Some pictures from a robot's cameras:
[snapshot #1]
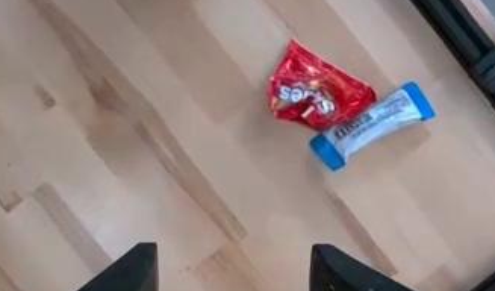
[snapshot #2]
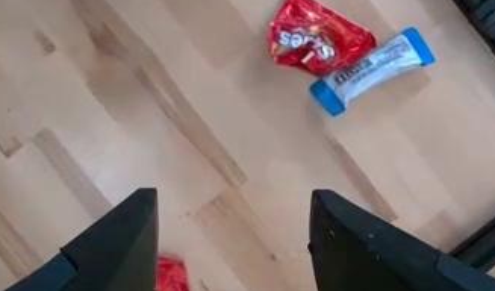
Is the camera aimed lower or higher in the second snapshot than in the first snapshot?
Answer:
Lower
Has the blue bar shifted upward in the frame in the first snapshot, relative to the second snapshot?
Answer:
No
